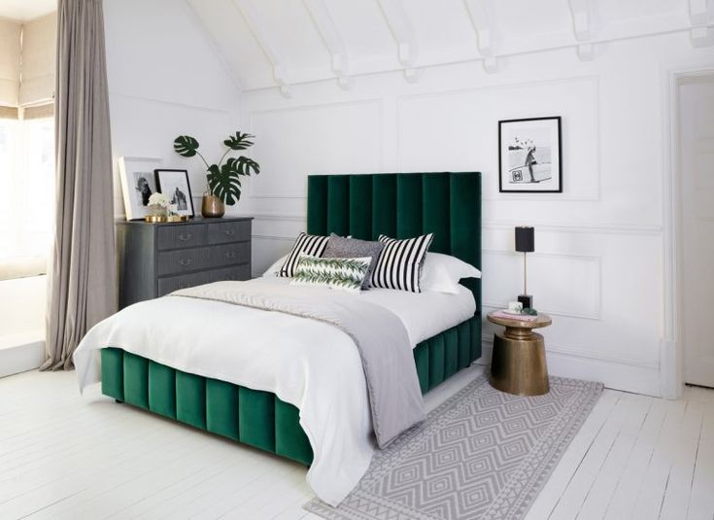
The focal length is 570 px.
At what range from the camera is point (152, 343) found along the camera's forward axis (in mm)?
3018

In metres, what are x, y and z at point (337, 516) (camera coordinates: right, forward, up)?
(-0.07, 2.19, -0.99)

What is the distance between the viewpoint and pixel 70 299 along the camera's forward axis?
4.03 meters

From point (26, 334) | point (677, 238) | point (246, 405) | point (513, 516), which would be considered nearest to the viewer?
point (513, 516)

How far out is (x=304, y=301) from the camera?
122 inches

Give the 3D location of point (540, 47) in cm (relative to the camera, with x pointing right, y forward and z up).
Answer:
(125, 387, 145)

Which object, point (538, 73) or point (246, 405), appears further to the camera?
point (538, 73)

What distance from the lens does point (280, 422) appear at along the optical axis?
8.31 feet

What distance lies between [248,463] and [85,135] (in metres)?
2.70

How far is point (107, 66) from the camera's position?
4383mm

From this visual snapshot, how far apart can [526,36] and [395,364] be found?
253 centimetres

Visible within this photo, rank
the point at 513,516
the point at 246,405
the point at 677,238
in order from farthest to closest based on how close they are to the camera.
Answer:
1. the point at 677,238
2. the point at 246,405
3. the point at 513,516

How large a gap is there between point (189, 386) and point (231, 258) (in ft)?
6.97

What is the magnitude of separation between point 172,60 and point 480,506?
4.30m

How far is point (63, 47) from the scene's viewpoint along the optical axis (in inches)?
155

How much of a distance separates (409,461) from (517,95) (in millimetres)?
2684

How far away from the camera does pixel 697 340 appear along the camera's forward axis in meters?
3.79

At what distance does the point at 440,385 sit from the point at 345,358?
54.6 inches

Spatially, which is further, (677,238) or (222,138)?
(222,138)

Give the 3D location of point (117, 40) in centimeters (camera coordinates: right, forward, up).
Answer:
(-188, 445, 172)

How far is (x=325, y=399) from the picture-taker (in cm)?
241

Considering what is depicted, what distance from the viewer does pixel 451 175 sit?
13.9 ft
